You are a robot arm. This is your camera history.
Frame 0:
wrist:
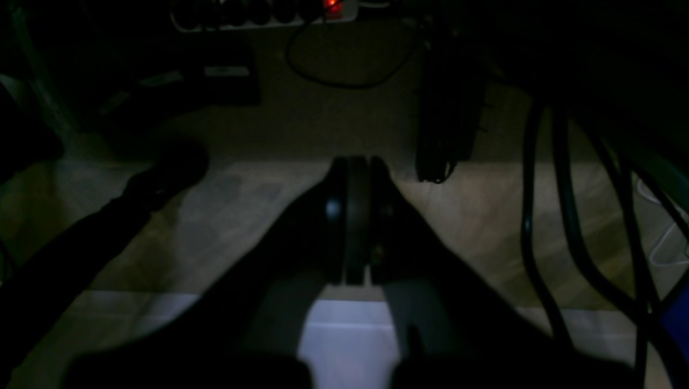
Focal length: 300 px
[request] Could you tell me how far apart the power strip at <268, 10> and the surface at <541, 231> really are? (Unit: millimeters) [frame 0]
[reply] 961
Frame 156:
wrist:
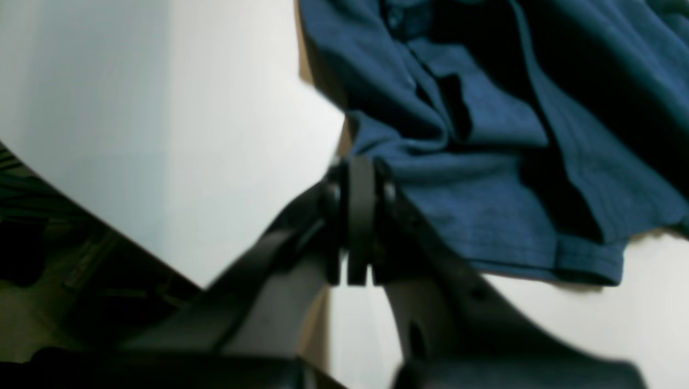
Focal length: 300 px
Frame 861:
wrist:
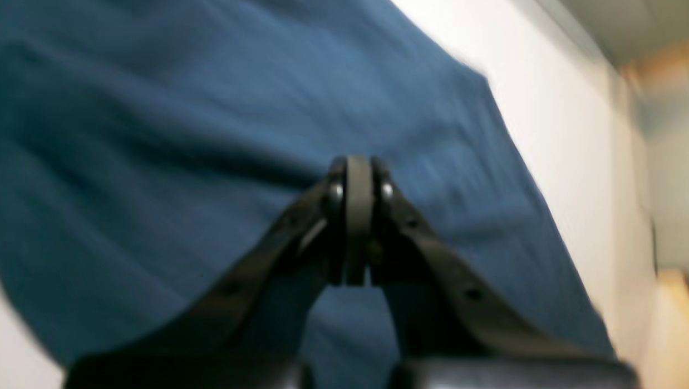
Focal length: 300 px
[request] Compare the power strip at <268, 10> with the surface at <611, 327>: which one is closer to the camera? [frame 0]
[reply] power strip at <268, 10>
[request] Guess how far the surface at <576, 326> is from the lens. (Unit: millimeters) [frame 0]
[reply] 1155
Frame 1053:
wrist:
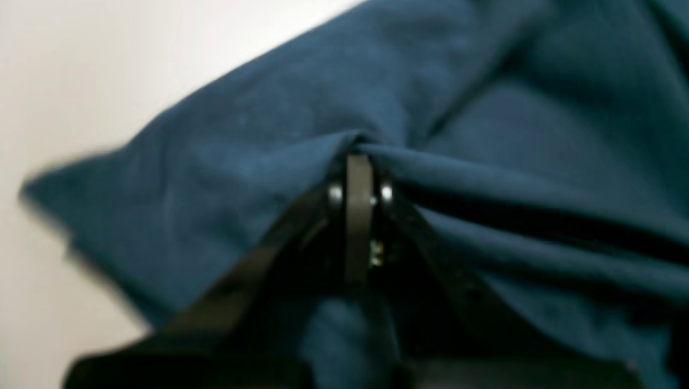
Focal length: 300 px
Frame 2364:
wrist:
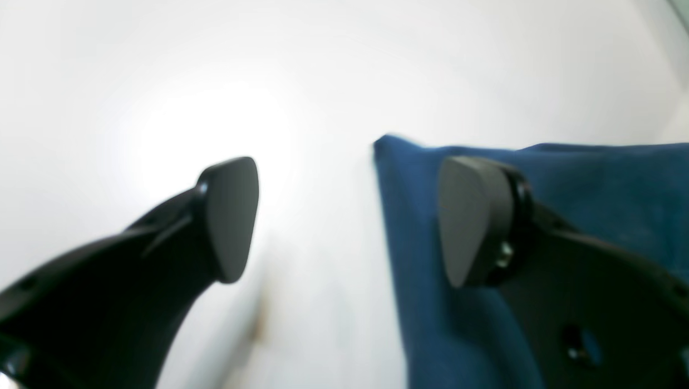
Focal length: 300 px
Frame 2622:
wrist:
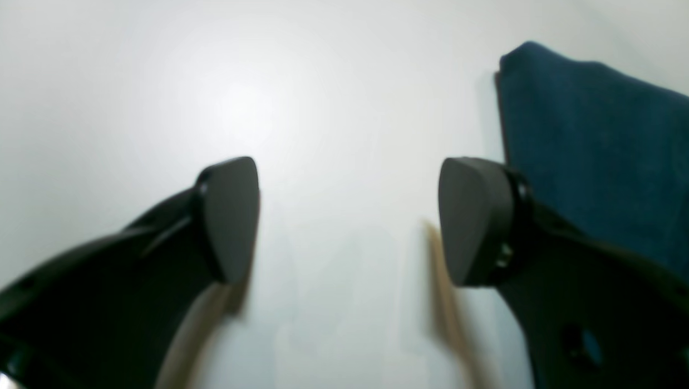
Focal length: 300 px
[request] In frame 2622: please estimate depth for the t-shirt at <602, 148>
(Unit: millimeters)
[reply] 157
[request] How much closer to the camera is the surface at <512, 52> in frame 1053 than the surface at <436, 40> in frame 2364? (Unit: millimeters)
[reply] 87
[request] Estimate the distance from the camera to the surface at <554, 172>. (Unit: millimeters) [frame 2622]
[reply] 148
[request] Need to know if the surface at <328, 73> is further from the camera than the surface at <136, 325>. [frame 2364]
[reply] Yes.
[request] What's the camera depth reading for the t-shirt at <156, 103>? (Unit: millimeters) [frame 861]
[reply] 183
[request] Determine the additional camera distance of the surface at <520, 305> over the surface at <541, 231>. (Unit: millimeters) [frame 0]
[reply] 211
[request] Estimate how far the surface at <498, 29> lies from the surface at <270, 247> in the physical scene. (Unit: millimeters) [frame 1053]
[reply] 142
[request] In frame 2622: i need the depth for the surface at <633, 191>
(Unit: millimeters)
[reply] 152
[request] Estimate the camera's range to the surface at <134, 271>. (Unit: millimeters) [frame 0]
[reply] 1118
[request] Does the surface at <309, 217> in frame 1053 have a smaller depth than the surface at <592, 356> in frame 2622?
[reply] No.
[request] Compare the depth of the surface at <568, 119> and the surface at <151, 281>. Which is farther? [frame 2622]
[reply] surface at <568, 119>
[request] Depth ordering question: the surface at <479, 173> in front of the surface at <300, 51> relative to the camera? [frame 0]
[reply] No.
